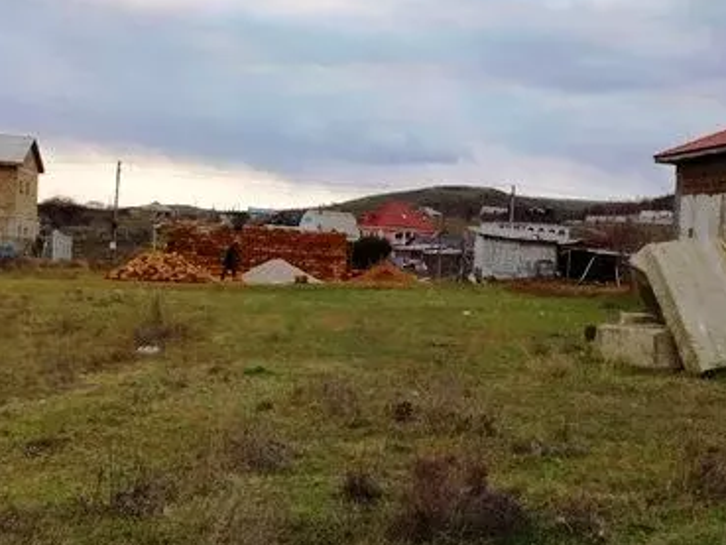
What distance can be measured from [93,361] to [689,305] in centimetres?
643

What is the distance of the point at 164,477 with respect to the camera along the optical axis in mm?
6302

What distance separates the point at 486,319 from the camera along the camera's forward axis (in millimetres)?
18632

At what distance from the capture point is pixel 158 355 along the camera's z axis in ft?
42.7

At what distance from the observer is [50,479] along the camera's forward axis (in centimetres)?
638

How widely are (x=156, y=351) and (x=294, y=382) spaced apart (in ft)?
11.4

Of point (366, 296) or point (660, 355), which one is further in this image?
point (366, 296)

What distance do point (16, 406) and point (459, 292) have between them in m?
20.0

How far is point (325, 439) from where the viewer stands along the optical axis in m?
7.58

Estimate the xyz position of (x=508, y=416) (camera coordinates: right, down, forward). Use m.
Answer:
(1.13, 1.12, 8.44)

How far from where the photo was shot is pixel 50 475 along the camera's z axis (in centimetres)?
649

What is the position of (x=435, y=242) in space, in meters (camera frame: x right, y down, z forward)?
(3.77, -1.48, 56.29)

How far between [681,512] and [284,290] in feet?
76.2

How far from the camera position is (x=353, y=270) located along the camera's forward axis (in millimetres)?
36421

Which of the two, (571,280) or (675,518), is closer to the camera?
(675,518)

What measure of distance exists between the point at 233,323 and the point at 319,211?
52.4 metres

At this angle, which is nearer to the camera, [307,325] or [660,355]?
[660,355]

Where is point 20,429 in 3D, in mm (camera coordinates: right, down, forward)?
(-2394, 1117, 7955)

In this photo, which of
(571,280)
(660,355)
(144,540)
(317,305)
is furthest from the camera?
(571,280)

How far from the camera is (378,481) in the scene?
246 inches

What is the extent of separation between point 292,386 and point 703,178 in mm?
17379

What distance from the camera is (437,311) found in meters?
20.4

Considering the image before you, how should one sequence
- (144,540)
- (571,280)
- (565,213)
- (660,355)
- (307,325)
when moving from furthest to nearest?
(565,213)
(571,280)
(307,325)
(660,355)
(144,540)
